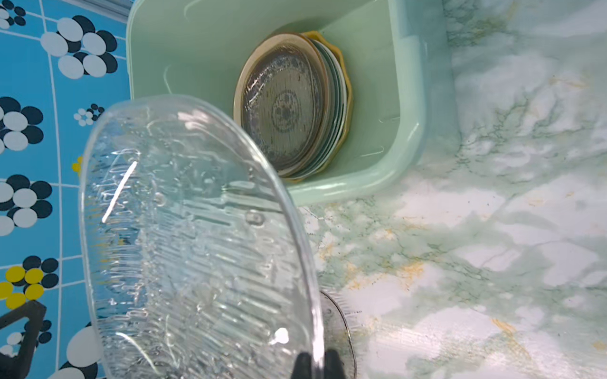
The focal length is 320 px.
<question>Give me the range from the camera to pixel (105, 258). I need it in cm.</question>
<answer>18.0</answer>
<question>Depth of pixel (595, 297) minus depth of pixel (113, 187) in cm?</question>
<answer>10.0</answer>
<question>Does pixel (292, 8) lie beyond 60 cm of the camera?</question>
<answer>Nope</answer>
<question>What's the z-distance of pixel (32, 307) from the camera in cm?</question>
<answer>30.3</answer>
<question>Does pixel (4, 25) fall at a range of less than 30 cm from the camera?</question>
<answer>Nope</answer>
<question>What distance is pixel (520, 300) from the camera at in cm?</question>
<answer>30.2</answer>
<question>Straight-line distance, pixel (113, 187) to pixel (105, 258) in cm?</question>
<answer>4.1</answer>
